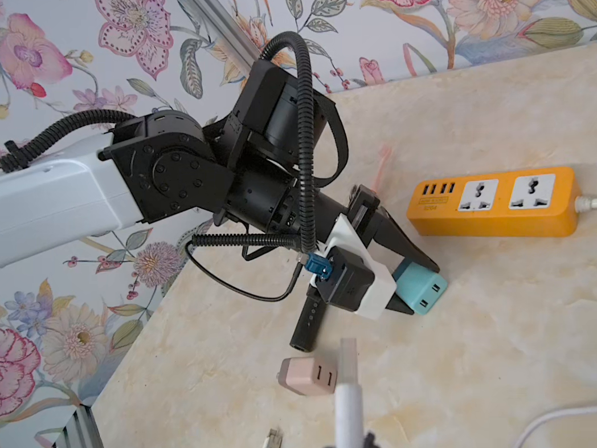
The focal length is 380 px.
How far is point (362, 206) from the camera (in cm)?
32.9
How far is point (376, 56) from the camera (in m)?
0.637
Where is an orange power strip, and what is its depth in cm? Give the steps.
Pixel: (507, 204)
Edge pixels: (411, 201), (574, 201)
Apparent size = 574 - 411 = 163 px
Actual size ≈ 15.7 cm
Depth = focal length * actual size / apparent size = 380 * 15.7 / 163 = 36.6 cm
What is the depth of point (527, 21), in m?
0.466
